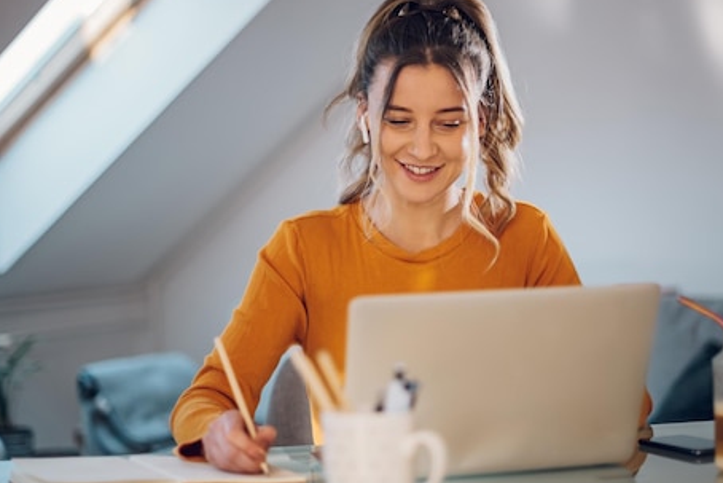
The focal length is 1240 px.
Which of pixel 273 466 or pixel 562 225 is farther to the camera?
pixel 562 225

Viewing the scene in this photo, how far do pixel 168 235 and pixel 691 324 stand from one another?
216cm

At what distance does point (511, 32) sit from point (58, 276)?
193 centimetres

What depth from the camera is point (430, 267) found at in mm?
2023

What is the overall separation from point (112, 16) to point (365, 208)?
2.51 metres

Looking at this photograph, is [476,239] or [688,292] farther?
[688,292]

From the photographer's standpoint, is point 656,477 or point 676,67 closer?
point 656,477

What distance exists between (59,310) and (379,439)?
3.89m

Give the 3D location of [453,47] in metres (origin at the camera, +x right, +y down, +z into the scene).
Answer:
(0.14, -0.30, 1.91)

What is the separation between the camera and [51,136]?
440cm

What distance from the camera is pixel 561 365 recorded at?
4.33ft

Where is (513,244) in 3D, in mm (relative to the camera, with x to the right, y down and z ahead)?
(252, 5, 2056)

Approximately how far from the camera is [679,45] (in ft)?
14.0

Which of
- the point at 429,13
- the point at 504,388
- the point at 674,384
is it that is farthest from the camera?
the point at 674,384

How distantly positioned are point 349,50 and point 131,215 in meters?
1.02

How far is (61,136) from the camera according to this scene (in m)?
4.39

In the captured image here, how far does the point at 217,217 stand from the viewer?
5116 millimetres

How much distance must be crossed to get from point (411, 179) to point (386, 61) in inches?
7.3

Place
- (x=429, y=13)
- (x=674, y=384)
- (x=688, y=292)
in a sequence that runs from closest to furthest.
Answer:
(x=429, y=13)
(x=674, y=384)
(x=688, y=292)

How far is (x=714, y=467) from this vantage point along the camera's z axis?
141 centimetres

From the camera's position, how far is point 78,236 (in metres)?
4.56

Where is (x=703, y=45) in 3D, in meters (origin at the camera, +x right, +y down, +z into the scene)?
(1.17, -0.67, 4.22)

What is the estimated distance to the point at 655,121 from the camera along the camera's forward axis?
4.32 meters
